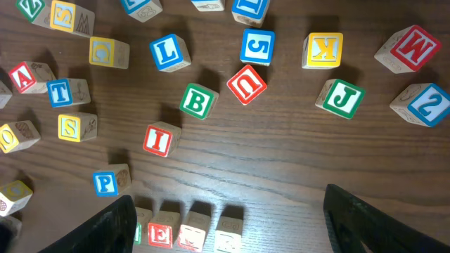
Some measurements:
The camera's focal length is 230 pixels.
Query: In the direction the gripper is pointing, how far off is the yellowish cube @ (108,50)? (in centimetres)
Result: 18.5 centimetres
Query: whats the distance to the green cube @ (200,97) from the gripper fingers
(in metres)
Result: 0.157 metres
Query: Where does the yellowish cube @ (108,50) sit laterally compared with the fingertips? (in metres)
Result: Left 0.125 metres
